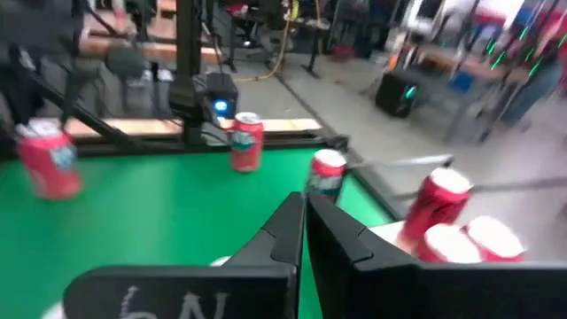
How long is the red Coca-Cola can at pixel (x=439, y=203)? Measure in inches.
5.5 in, roughly.
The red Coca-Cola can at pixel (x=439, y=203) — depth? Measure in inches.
16.2 in.
